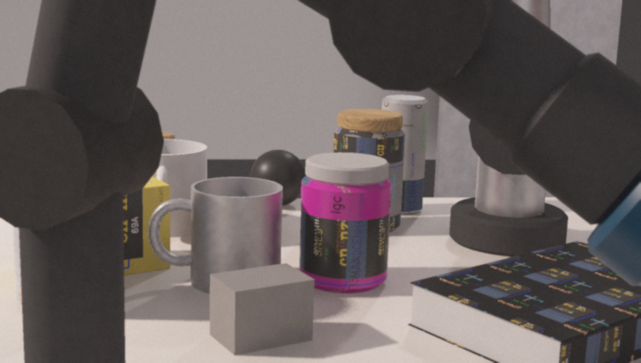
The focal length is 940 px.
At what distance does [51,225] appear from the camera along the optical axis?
436mm

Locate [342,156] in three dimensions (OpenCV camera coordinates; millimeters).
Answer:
(20, -23, 845)

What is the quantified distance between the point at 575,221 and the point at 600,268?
0.300 meters

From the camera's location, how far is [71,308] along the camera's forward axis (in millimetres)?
460

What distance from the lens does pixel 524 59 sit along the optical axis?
1.262ft

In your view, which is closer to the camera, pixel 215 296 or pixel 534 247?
pixel 215 296

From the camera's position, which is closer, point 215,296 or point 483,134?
point 215,296

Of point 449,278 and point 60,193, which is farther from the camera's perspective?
point 449,278

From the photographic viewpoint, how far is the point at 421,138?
1.075 m

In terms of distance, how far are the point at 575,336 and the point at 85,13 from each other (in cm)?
39.8

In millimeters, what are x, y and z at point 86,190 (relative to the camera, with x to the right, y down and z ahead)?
(-106, 4, 428)

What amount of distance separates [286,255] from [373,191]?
160 mm

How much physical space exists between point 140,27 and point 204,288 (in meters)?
0.405

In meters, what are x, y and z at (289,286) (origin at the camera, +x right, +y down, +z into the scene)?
(-0.023, 0.078, 0.692)

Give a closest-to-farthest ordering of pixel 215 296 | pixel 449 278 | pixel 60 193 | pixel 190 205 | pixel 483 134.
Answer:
pixel 60 193 → pixel 215 296 → pixel 449 278 → pixel 190 205 → pixel 483 134

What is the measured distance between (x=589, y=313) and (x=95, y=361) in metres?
0.375

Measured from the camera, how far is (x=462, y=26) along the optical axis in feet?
1.248

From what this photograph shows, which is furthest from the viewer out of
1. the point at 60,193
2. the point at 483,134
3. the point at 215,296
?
the point at 483,134

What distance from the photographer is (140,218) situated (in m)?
0.845

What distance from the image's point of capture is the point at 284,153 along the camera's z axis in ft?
3.593

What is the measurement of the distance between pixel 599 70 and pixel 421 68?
0.236 ft

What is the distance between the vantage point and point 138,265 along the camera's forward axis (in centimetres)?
85.3

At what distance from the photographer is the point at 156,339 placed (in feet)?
2.312
